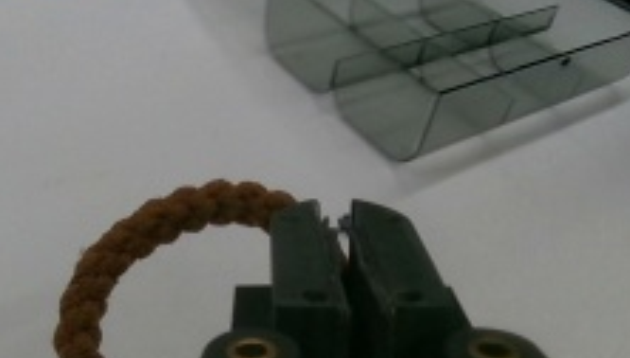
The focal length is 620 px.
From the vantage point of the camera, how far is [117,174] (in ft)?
0.809

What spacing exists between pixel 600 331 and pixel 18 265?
0.211 m

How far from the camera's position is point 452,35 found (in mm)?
340

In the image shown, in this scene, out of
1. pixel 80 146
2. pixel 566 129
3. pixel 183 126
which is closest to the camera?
pixel 80 146

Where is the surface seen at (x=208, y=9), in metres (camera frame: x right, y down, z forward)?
(-0.063, -0.099, 0.365)

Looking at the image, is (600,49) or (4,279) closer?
(4,279)

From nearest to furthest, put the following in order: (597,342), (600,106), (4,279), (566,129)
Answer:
(4,279) < (597,342) < (566,129) < (600,106)

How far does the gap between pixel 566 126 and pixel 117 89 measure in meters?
0.233

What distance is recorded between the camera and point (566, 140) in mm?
328

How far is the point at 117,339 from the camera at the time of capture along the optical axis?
0.621 feet

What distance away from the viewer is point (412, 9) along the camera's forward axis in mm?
399

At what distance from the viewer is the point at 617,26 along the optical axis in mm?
367

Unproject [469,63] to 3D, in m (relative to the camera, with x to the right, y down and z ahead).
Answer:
(0.085, -0.063, 0.353)

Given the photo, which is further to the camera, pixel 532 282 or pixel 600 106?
pixel 600 106

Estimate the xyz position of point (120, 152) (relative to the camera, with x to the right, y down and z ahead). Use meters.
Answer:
(-0.083, -0.011, 0.258)

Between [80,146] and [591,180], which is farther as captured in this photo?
[591,180]

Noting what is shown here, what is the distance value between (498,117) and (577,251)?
0.075m

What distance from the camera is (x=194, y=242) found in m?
0.227

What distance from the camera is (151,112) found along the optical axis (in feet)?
0.927

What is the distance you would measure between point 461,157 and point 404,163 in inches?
1.39

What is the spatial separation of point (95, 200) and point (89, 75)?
0.291ft

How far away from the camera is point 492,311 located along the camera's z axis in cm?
22.9

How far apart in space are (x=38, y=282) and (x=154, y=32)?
0.588ft
